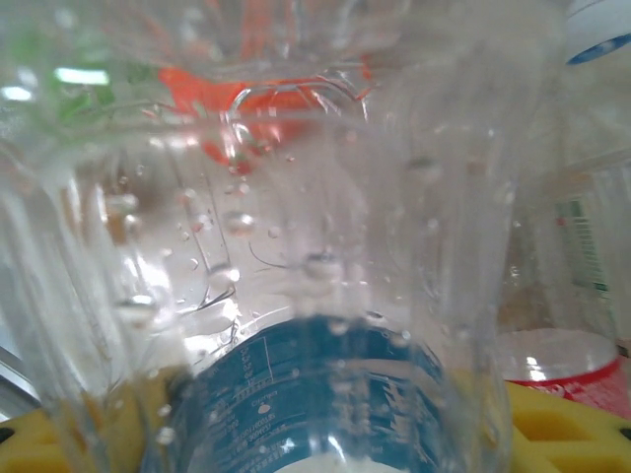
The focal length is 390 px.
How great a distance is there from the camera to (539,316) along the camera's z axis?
19.9cm

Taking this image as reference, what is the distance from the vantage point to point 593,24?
0.153 meters

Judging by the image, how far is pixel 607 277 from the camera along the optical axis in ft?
0.547

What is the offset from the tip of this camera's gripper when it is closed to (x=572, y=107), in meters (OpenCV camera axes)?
(0.130, -0.103, 0.102)

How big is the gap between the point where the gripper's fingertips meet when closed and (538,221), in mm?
162

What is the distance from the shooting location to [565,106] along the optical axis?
0.643 ft

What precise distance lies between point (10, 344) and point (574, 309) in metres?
0.317

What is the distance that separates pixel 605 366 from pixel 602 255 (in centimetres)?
5.0

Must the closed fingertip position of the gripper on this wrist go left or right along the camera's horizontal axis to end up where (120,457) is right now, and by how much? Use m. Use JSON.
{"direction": "left", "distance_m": 0.030}

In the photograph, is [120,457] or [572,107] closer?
[120,457]

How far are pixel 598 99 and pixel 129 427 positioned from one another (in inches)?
9.48

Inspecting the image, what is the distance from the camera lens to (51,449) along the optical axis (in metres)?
0.058

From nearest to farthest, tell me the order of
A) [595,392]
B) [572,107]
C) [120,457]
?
[120,457] → [595,392] → [572,107]

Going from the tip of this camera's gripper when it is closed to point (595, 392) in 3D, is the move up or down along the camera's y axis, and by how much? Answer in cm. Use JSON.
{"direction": "down", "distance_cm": 2.0}

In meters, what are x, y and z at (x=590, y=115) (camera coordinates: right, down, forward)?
(0.139, -0.063, 0.195)

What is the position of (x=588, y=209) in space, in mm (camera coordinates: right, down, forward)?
(119, -14, 168)

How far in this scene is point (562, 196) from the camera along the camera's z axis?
193 mm

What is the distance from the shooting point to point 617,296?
0.164 meters

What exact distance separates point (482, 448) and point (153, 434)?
0.059 metres

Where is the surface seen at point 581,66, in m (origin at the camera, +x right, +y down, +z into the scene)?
(0.135, -0.089, 0.195)

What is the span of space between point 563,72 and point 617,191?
75mm

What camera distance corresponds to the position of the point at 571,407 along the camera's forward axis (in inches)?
2.74

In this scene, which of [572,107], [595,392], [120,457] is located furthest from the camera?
[572,107]

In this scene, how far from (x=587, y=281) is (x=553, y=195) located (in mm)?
46

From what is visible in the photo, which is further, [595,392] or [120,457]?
[595,392]

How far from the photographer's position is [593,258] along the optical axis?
172mm
